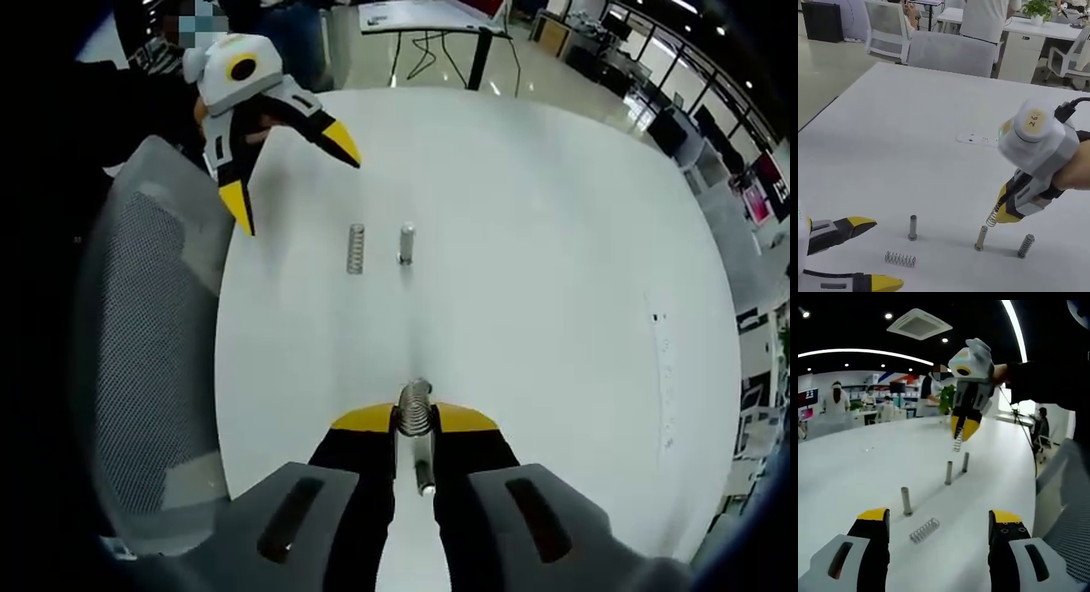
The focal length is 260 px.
Q1. Need depth of the loose spring at (355, 247) from the camera. Roughly is fine.
A1. It's about 27 cm away.

Q2. depth check: the spot at (276, 245) vs the spot at (541, 187), which is farther
A2. The farther one is the spot at (541, 187).

Q3. What's the z-distance of the spot at (612, 205) from the camera? Roughly is fine.
A3. The depth is 32 cm.

